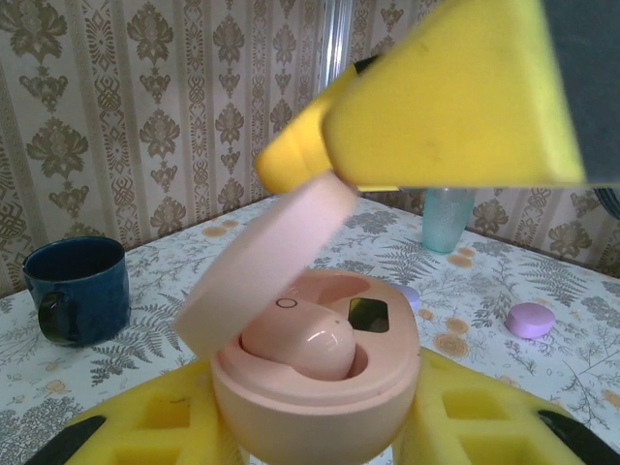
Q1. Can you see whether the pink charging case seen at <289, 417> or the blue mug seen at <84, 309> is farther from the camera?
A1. The blue mug, I'd say.

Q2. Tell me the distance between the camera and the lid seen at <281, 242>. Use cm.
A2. About 5.7 cm from the camera.

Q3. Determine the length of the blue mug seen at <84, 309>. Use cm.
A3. I'd put the blue mug seen at <84, 309> at 11.6 cm.

